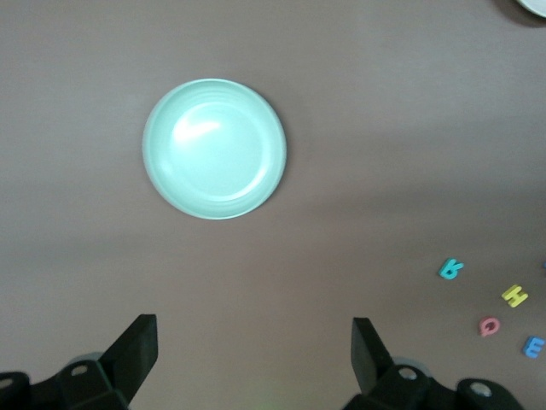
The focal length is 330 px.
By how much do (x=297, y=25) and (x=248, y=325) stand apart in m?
0.478

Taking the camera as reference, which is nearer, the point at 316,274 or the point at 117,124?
the point at 117,124

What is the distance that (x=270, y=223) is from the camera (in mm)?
526

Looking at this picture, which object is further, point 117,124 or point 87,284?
point 87,284

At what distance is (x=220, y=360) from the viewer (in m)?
0.587

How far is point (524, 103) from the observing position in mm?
494

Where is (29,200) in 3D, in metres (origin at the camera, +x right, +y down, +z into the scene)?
(-0.379, -0.013, 0.505)

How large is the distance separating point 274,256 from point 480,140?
36.9 cm

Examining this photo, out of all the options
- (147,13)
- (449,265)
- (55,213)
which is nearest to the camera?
(147,13)

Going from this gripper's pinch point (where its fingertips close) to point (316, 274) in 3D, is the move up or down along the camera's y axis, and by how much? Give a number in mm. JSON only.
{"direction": "down", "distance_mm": 48}

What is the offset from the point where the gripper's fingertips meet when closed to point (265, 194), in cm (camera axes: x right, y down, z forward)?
(-0.4, -8.3, 32.4)

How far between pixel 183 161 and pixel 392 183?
32.3 cm

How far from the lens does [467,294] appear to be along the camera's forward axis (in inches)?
22.50

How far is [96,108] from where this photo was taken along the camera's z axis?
0.475m

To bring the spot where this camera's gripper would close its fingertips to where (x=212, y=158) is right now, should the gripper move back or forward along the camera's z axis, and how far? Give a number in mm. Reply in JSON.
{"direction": "forward", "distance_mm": 327}

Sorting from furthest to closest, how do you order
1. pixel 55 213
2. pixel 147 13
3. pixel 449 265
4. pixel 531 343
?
pixel 531 343, pixel 449 265, pixel 55 213, pixel 147 13

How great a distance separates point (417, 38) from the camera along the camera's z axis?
1.531 ft

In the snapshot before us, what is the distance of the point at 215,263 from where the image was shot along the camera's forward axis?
54.0 centimetres

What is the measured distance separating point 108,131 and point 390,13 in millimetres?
437

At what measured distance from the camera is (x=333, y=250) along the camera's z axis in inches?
21.33

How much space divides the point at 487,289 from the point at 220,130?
52.4 centimetres

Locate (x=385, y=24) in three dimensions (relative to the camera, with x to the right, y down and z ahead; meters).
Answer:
(0.154, -0.259, 0.461)

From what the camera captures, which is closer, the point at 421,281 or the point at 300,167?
the point at 300,167

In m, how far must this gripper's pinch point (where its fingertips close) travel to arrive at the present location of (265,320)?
0.427

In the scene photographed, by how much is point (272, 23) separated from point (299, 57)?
0.058 m

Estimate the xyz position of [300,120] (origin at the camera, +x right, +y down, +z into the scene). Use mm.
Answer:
(37, -131, 489)

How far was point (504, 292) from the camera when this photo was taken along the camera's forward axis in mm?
572
